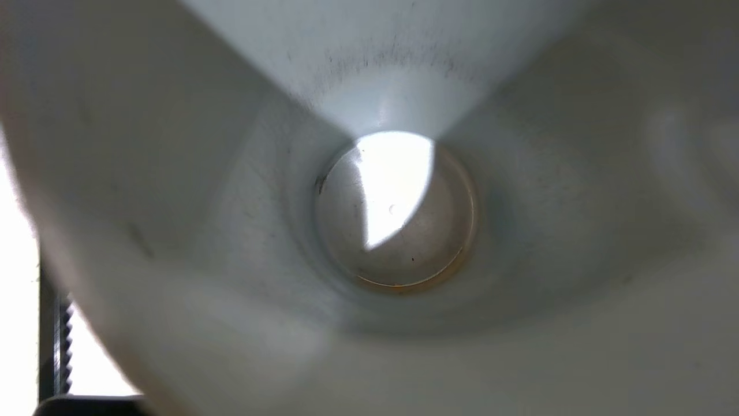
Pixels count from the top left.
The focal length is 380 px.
1. Tell me how far into the scene the spot at <29, 388> sits, measured from the camera. I need it in meters. Leave out the unit.
0.191
